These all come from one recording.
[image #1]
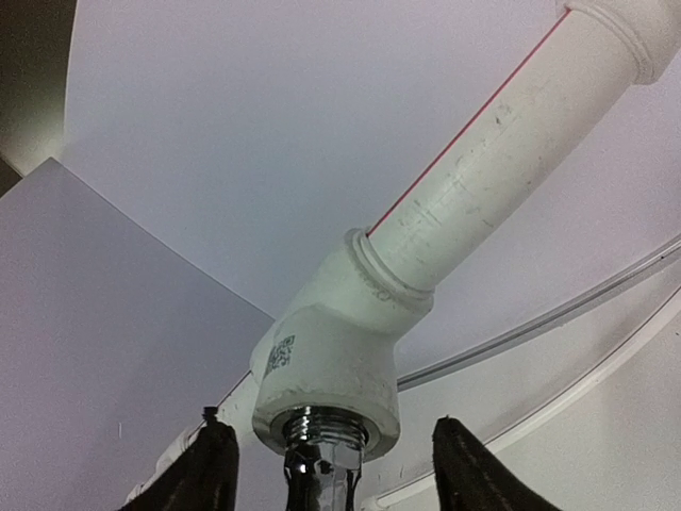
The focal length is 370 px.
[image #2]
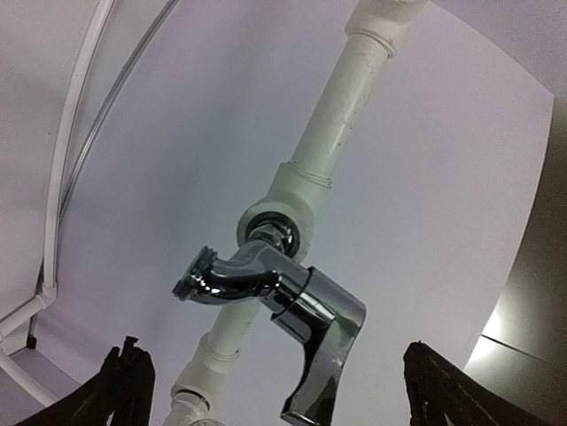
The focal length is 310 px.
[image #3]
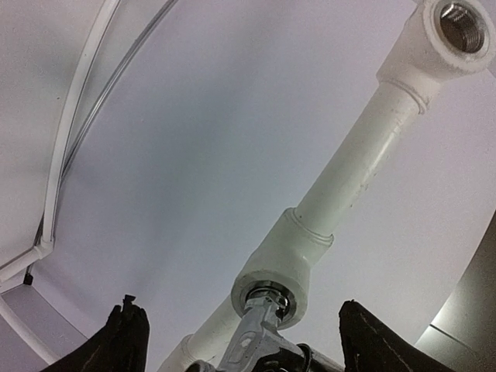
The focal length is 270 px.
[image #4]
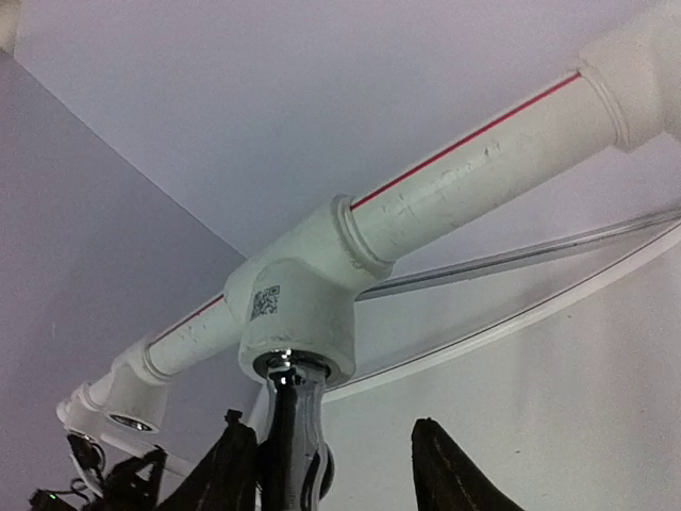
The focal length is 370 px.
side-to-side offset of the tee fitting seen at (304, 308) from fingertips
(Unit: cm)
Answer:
Left by 1 cm.
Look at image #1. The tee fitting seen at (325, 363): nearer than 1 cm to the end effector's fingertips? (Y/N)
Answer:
N.
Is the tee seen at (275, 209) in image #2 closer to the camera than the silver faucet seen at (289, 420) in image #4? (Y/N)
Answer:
N.
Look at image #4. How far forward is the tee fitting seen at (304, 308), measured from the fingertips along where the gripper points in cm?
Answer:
3 cm.
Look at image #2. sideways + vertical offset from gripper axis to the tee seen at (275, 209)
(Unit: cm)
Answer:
Left by 0 cm, up by 2 cm.
